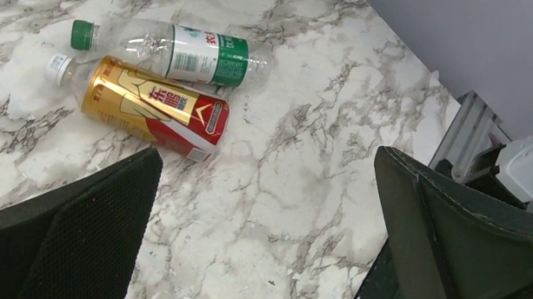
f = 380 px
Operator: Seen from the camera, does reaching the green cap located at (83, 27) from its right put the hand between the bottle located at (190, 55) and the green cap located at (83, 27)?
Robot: yes
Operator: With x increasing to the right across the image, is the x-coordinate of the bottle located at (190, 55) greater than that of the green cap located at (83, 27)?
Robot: yes
